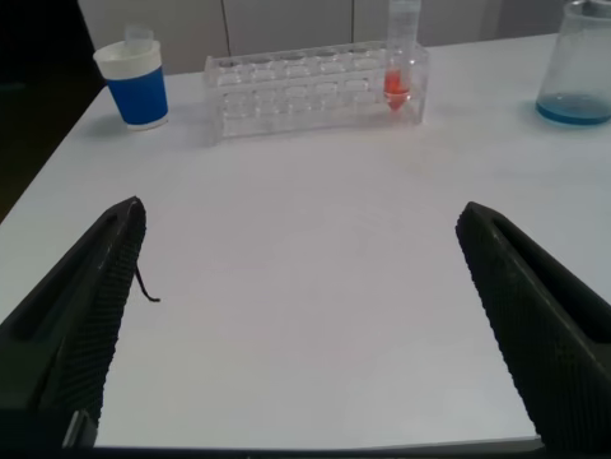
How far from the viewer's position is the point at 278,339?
10.37 inches

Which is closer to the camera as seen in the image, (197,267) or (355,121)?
(197,267)

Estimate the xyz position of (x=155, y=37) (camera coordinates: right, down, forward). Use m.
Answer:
(-0.450, -0.577, 1.191)

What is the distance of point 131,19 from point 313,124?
96.9 centimetres

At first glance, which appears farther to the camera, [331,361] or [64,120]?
[64,120]

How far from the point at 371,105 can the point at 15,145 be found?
2400 millimetres

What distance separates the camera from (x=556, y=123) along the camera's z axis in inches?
18.20

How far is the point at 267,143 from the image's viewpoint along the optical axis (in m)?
0.46

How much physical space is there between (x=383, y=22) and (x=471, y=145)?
100.4 cm

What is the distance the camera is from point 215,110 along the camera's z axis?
445 mm

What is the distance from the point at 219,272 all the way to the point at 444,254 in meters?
0.17

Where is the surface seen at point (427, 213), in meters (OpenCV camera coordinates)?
(0.100, -0.013, 0.355)

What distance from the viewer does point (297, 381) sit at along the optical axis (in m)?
0.24

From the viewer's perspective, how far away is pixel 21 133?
2.24 meters

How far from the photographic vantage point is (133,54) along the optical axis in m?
0.48

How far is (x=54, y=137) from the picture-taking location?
2190mm

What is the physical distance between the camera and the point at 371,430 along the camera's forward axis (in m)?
0.22

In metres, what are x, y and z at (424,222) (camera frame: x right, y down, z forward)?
(0.096, -0.006, 0.346)

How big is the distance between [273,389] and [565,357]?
7.25 inches

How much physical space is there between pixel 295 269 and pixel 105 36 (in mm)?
1167

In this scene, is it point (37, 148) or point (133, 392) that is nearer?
point (133, 392)

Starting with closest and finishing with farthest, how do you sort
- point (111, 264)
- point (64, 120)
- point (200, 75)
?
point (111, 264) < point (200, 75) < point (64, 120)

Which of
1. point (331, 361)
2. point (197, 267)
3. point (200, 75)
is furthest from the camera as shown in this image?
point (200, 75)
